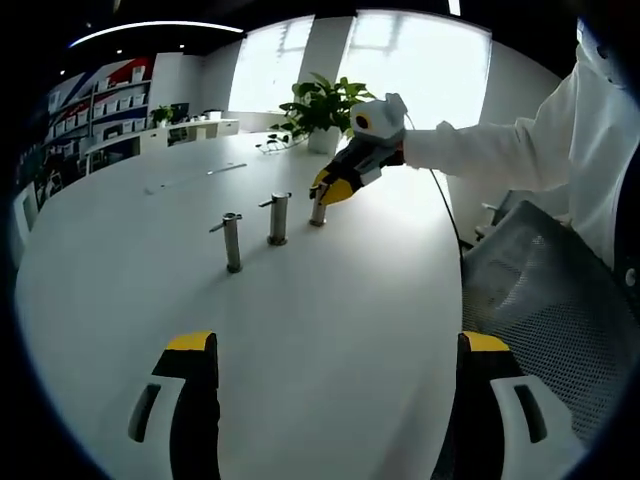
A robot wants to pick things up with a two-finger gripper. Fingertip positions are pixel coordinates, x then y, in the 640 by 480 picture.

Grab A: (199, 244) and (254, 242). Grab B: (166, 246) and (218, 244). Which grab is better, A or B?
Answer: A

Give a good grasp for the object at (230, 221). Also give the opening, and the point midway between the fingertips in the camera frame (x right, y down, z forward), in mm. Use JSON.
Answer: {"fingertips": [[217, 234], [247, 251]], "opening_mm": 46, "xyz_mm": [-102, -2, 195]}

